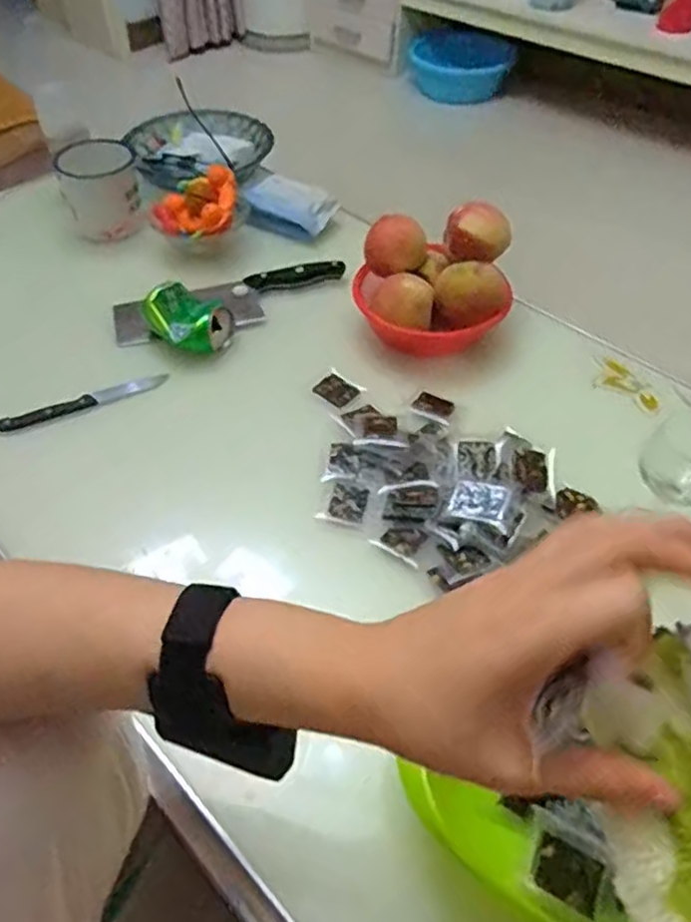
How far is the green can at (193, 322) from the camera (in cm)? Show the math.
Opposite edges: (145, 297), (229, 344)
True size ≈ 11.4 cm
Size in pixels = sqrt((229 - 145)^2 + (344 - 297)^2) = 96 px
Focal length ≈ 680 px
Distance from the camera = focal length * true size / size in pixels = 680 * 11.4 / 96 = 80.8 cm
